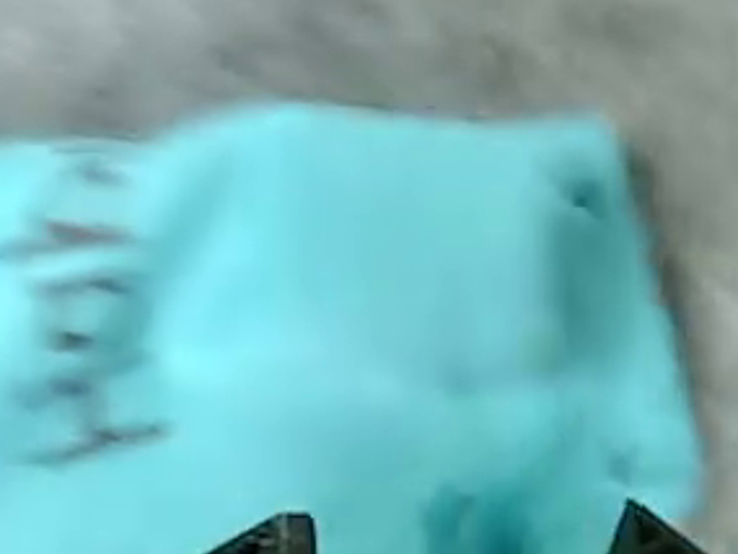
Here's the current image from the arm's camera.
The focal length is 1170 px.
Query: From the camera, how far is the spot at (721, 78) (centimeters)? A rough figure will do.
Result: 20
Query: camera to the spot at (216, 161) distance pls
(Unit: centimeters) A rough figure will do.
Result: 18
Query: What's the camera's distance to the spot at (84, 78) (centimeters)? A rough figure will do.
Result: 19
